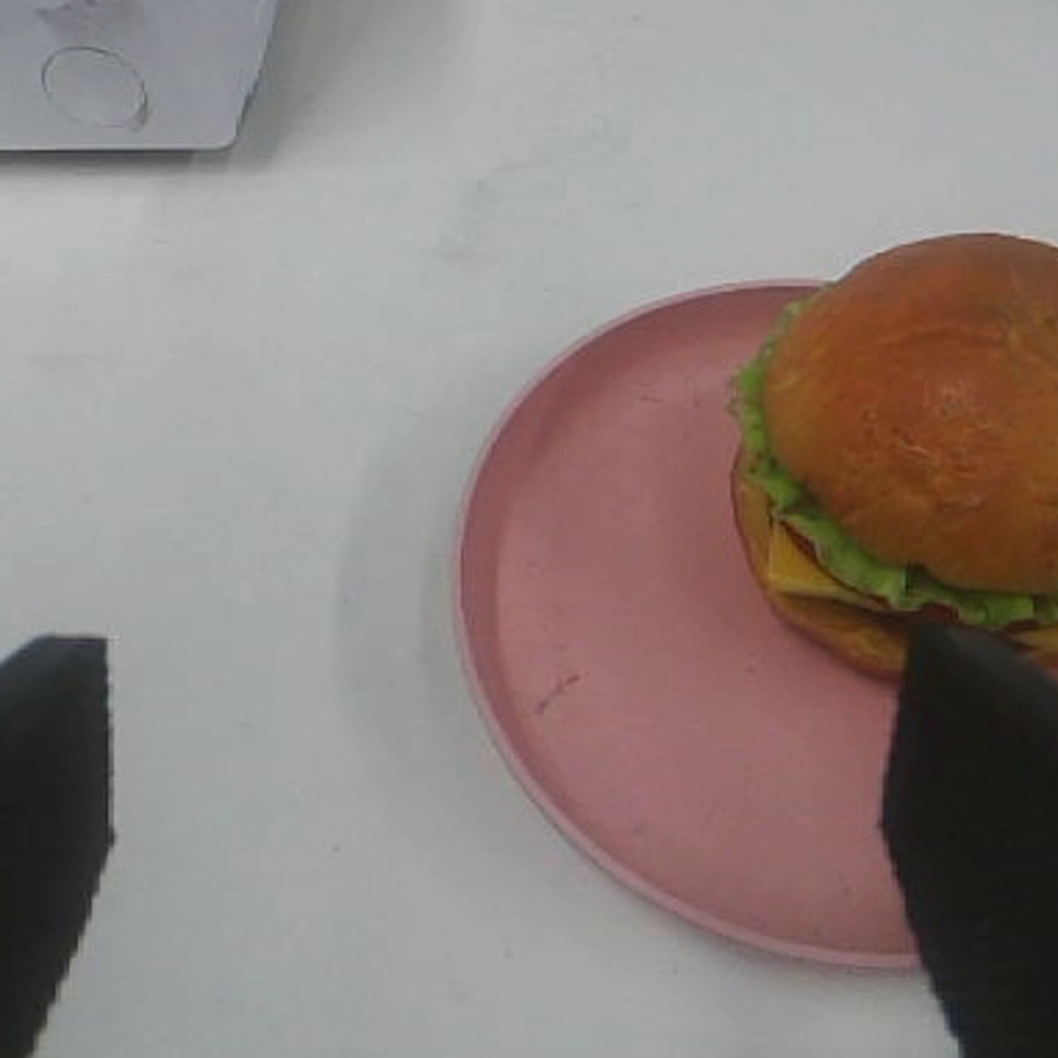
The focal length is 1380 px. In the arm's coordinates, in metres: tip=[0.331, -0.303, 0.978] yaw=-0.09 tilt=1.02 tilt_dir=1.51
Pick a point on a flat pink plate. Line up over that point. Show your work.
Flat pink plate: at (642, 678)
Going straight down, the gripper lands: below the image
Error right in the image: about 0.034 m
Error up in the image: about 0.117 m
Image right, in the arm's axes = (cos(yaw), sin(yaw)) = (cos(-0.09), sin(-0.09)) = (0.996, -0.090)
Image up, in the arm's axes = (-sin(yaw), cos(yaw)) = (0.090, 0.996)
Move = error right * image right + error up * image up = 0.034 * (0.996, -0.090) + 0.117 * (0.090, 0.996) = (0.044, 0.113) m
New position = tip + move = (0.331, -0.303) + (0.044, 0.113) = (0.375, -0.190) m
Distance to move = sqrt(0.044^2 + 0.113^2) = 0.121 m
Lined up before the move (within 0.02 m)? 0.121 >= 0.02, so no
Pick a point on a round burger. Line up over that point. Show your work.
Round burger: at (981, 445)
Going straight down, the gripper lands: below the image
Error right in the image: about 0.109 m
Error up in the image: about 0.132 m
Image right, in the arm's axes = (cos(yaw), sin(yaw)) = (cos(-0.09), sin(-0.09)) = (0.996, -0.090)
Image up, in the arm's axes = (-sin(yaw), cos(yaw)) = (0.090, 0.996)
Move = error right * image right + error up * image up = 0.109 * (0.996, -0.090) + 0.132 * (0.090, 0.996) = (0.120, 0.122) m
New position = tip + move = (0.331, -0.303) + (0.120, 0.122) = (0.451, -0.181) m
Distance to move = sqrt(0.120^2 + 0.122^2) = 0.171 m
Lined up before the move (within 0.02 m)? 0.171 >= 0.02, so no
